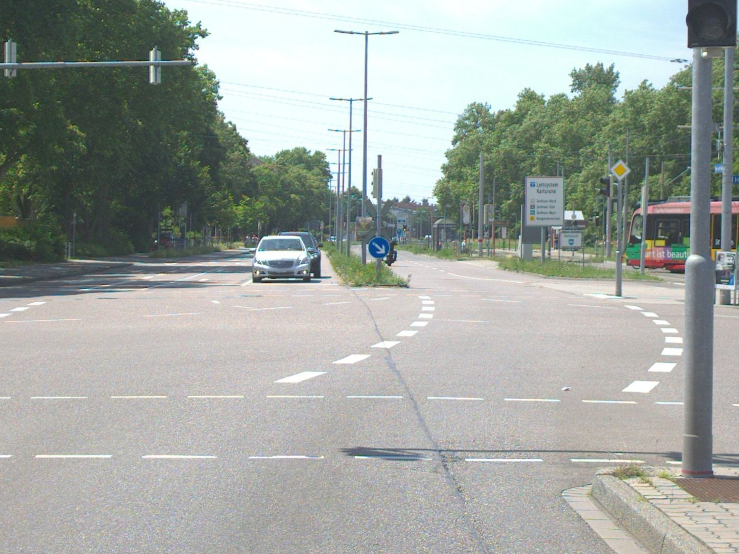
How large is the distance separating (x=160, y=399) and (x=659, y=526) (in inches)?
316

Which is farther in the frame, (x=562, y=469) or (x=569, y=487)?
(x=562, y=469)

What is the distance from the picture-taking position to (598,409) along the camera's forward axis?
51.7ft

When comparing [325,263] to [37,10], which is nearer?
[37,10]

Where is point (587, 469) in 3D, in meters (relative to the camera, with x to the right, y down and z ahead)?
(1.41, 1.24, 11.78)

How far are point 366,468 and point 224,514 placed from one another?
206 centimetres

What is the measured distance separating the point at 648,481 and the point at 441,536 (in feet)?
5.35

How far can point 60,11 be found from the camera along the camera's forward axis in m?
52.6

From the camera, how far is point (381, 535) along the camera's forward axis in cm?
910

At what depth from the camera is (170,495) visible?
406 inches

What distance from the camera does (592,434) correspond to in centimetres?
1384

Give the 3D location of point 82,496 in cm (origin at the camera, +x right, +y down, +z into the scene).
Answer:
(-164, 124, 1033)

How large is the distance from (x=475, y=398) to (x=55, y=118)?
5758cm

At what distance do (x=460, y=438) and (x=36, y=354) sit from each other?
9949 millimetres

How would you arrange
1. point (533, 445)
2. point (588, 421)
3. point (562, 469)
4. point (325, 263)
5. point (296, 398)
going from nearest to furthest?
point (562, 469) → point (533, 445) → point (588, 421) → point (296, 398) → point (325, 263)

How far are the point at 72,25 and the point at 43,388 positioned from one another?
36.9 m

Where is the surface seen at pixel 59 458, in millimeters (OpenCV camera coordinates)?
(-2045, 1189, 11952)

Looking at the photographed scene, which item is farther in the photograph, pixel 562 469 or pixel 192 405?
pixel 192 405

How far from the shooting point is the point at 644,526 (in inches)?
356

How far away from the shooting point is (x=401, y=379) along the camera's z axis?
1827 centimetres

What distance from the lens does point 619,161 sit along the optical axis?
46.9 metres

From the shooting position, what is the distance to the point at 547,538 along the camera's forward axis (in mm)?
8963

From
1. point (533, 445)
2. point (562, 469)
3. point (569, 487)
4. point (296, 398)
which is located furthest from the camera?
point (296, 398)
